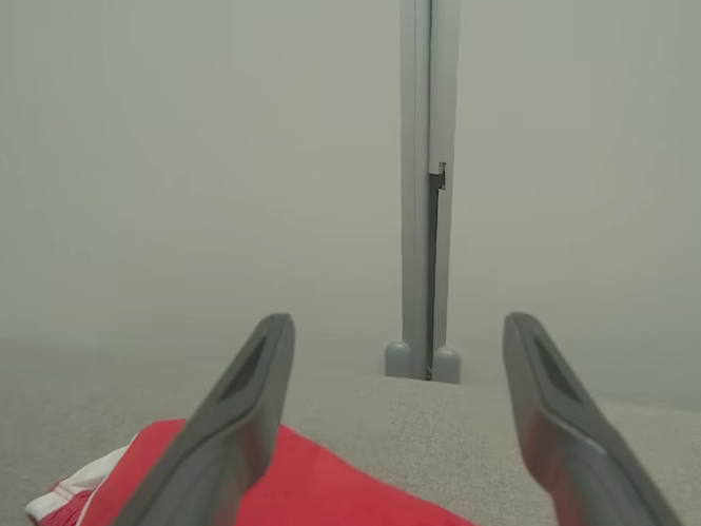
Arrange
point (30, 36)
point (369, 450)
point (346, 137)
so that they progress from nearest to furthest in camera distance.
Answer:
point (369, 450)
point (346, 137)
point (30, 36)

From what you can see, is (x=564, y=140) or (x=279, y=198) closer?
(x=564, y=140)

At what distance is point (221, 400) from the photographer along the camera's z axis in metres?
0.085

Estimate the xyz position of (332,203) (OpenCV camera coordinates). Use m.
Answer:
(-0.024, -0.081, 0.725)

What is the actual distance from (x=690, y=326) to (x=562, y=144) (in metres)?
0.284

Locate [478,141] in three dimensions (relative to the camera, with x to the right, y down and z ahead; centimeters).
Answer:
(15.9, -15.2, 64.4)

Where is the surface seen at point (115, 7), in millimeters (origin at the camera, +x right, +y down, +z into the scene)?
(-317, -345, 730)

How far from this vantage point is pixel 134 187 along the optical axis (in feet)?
2.661

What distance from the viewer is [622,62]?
0.568 m

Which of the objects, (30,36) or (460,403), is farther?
(30,36)

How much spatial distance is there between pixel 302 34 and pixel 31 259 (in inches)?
24.18

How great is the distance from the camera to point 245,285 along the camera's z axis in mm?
806

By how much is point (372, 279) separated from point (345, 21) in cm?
33.6

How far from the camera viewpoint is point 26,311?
962 mm

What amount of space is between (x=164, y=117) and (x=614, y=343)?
69.2cm

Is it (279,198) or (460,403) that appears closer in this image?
(460,403)

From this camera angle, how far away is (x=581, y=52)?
57.8 cm

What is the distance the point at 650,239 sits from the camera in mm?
610

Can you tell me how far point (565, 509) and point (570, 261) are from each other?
2.069 ft

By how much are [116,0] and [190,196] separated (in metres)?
0.275

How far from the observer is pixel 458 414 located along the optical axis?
0.373 meters

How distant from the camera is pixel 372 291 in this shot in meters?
0.747

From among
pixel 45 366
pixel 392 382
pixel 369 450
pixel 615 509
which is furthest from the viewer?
pixel 45 366
